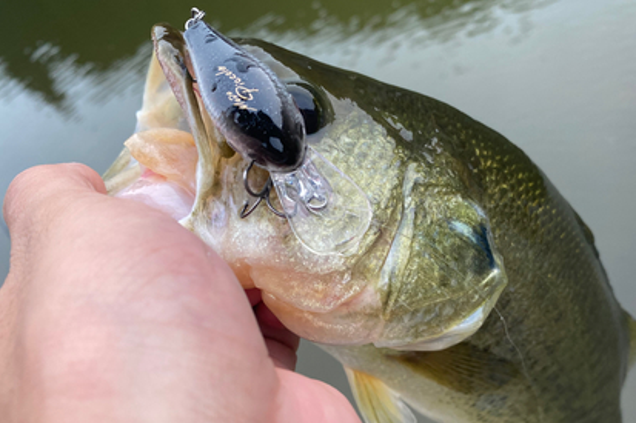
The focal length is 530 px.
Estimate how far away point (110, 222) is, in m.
0.12
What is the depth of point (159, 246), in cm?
12.0
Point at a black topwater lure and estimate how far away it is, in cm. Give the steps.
Pixel: (276, 140)
Endpoints: (190, 20), (350, 248)
Size in pixels = √((350 − 190)² + (248 − 20)²) = 279 px
Actual size ≈ 6.5 cm
Depth = focal length × actual size / size in pixels = 530 × 6.5 / 279 = 12.3 cm
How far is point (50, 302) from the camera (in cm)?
11.4
